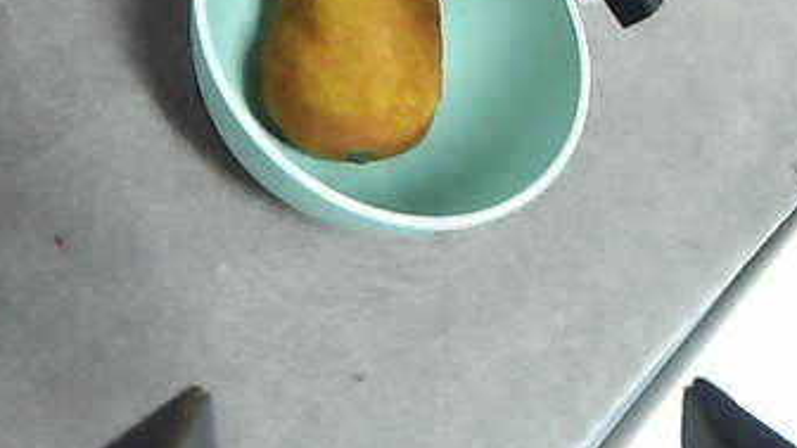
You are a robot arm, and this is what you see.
<question>State whether the bowl at (506, 96) appears left or right of the gripper.
A. right B. left</question>
<answer>A</answer>
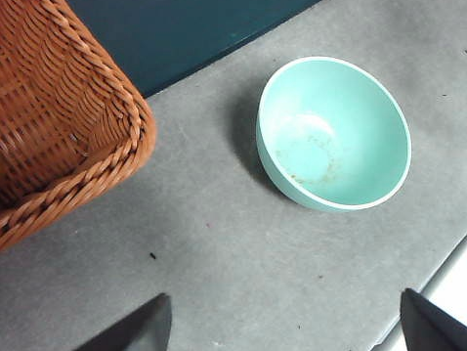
<question>State whether the flat dark teal tray at (193, 12) appears left or right of the gripper.
A. right B. left</question>
<answer>B</answer>
